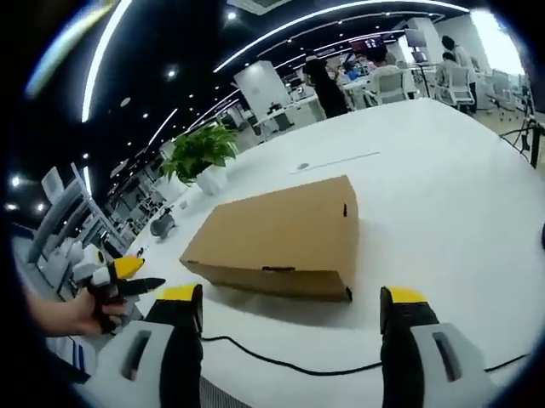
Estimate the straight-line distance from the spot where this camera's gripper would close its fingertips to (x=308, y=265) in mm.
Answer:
35

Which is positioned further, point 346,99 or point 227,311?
point 346,99

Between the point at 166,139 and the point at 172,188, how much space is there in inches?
238.27

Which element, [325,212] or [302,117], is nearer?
[325,212]

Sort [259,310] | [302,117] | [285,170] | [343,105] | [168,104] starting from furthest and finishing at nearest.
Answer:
[168,104], [302,117], [343,105], [285,170], [259,310]

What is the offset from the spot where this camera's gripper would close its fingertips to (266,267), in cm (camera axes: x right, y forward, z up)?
(-3.3, 5.6, -0.8)

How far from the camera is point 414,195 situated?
0.27 m

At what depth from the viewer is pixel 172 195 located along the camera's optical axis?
51.17 inches

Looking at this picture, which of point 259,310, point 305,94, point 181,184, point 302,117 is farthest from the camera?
point 305,94

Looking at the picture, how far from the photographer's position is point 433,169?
11.00 inches

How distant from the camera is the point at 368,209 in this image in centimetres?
30.0

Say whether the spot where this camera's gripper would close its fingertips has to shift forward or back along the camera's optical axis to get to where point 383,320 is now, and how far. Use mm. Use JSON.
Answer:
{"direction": "back", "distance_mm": 54}

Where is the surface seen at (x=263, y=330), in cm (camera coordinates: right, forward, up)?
(-3.3, 21.0, -17.3)

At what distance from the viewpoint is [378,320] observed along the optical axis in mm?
156

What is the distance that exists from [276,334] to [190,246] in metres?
0.22

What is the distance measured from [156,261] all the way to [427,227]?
845 mm

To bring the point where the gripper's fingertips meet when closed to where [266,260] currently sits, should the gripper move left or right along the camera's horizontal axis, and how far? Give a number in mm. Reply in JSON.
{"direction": "left", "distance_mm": 34}

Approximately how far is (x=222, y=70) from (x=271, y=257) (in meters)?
5.40

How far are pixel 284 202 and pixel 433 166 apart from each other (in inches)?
13.13

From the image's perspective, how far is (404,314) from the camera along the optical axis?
65 millimetres

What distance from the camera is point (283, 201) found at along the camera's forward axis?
0.26 m

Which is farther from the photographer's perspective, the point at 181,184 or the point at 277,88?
the point at 277,88

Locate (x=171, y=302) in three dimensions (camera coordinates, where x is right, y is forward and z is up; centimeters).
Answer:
(-6.6, 7.6, -5.4)

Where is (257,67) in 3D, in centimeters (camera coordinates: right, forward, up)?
(-89.6, 421.8, 433.3)

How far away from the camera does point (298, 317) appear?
208mm

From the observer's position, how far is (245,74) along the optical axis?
434.4cm

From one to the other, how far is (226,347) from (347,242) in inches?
9.35
